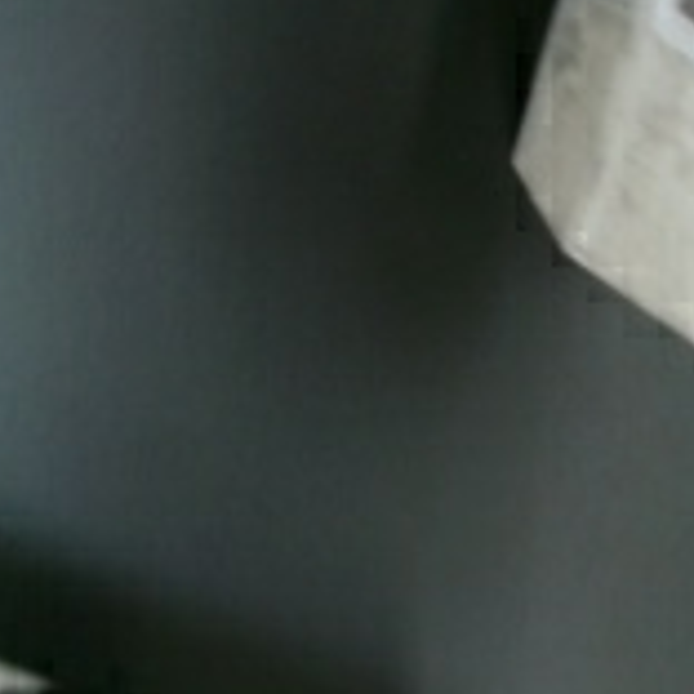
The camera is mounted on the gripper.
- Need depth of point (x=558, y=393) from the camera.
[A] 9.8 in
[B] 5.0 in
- B
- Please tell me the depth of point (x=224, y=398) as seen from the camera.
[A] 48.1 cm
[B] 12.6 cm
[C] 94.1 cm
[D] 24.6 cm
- B
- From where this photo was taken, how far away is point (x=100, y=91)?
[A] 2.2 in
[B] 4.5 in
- B
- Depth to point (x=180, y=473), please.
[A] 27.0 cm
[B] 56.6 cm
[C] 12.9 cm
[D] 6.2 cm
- C
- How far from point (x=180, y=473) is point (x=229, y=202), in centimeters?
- 3.0 cm
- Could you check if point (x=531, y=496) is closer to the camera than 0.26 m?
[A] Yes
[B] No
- A
